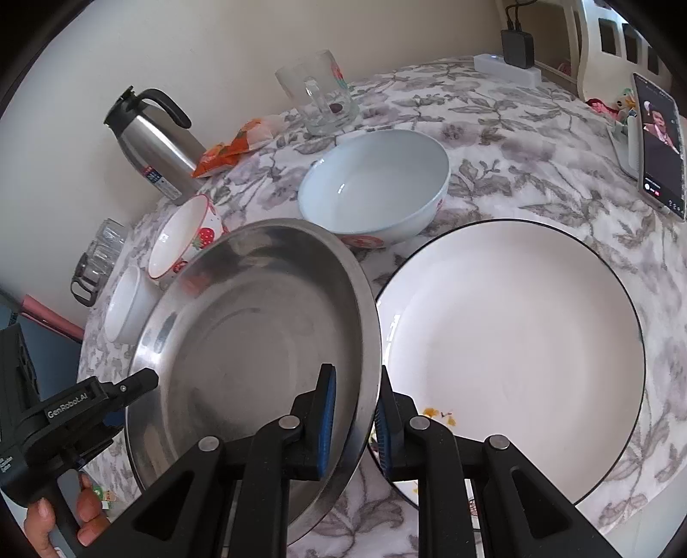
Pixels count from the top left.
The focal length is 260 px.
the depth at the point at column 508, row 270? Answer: 15.6 cm.
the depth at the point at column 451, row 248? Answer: 15.8 cm.
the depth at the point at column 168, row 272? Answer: 22.1 cm.
